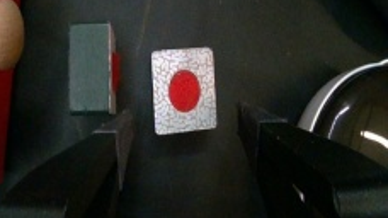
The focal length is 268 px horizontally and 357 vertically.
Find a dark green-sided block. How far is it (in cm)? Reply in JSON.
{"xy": [92, 65], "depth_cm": 14.3}
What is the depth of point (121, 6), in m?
0.18
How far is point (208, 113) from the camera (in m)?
0.15
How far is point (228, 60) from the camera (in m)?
0.18
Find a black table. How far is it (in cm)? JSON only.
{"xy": [276, 10], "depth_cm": 19.0}
